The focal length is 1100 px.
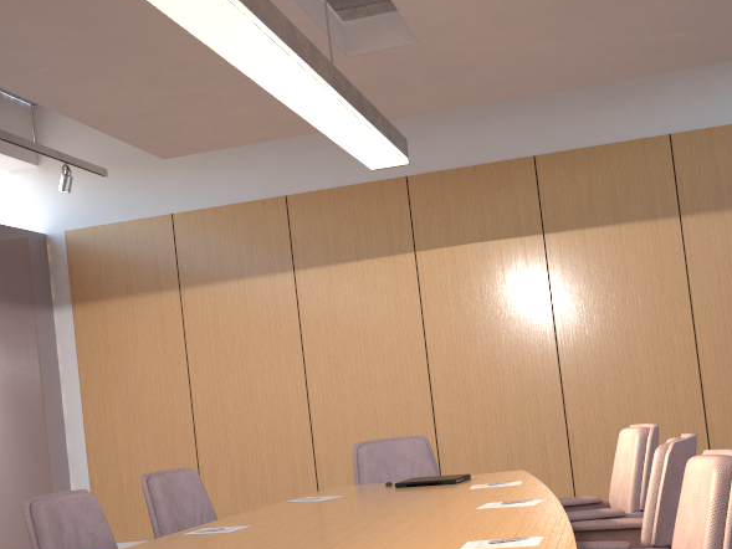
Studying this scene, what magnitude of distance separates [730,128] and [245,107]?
414 cm

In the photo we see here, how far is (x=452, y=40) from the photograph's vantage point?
6.12 metres

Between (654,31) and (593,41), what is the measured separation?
340 millimetres

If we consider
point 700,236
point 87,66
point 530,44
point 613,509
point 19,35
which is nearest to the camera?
point 613,509

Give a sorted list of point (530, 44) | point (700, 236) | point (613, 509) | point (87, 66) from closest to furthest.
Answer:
point (613, 509) → point (87, 66) → point (530, 44) → point (700, 236)

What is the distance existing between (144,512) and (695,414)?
4845 millimetres

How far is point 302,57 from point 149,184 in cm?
635

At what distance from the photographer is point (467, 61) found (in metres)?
6.55

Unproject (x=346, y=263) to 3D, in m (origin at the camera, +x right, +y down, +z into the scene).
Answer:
(-0.17, -0.09, 9.56)

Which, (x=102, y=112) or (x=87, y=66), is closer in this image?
(x=87, y=66)

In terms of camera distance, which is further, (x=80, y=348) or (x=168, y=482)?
(x=80, y=348)

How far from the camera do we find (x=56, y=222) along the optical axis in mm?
10247

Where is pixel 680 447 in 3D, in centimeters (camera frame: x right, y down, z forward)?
(110, 61, 385)

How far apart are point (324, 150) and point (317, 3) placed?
13.3 ft

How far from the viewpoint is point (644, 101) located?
9099 millimetres

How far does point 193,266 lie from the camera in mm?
9887

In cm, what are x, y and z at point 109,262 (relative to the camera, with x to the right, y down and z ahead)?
(-235, -11, 1008)

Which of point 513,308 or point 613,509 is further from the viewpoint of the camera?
point 513,308

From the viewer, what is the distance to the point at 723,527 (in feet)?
9.62

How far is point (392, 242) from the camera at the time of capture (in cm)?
949

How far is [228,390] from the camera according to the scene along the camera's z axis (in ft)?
31.9

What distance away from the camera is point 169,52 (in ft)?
18.9

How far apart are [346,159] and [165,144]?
2.32 meters
